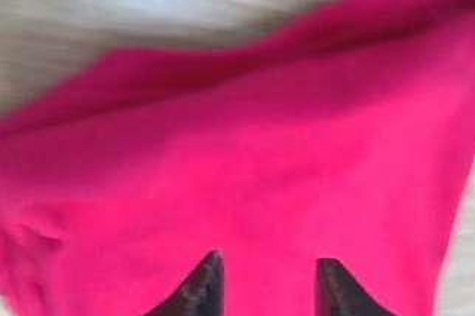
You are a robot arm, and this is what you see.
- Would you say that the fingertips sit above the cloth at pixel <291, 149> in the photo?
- No.
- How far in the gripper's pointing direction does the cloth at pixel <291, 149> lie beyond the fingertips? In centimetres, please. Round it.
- I'd say 7 centimetres.
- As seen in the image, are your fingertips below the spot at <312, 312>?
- No.
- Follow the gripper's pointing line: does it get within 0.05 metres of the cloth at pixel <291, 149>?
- yes
